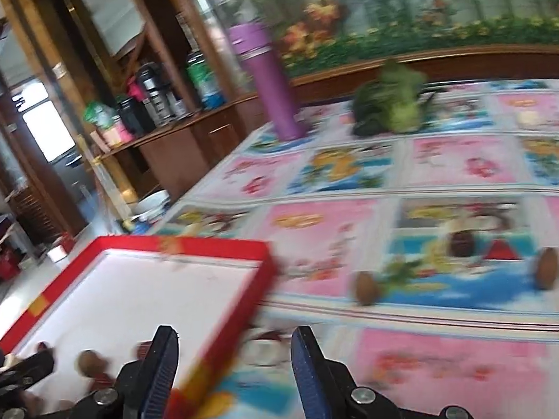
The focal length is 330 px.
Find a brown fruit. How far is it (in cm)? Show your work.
Location: (365, 289)
Edge pixels: (366, 271), (366, 306)
Span in the image = 306 - 271 = 35 px
Physical span: about 2.2 cm
Depth = focal length * physical span / span in the image = 330 * 2.2 / 35 = 20.7 cm
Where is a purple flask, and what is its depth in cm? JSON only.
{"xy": [251, 39], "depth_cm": 44.9}
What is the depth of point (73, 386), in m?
0.24
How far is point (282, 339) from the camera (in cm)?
21.2
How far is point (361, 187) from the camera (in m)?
0.32
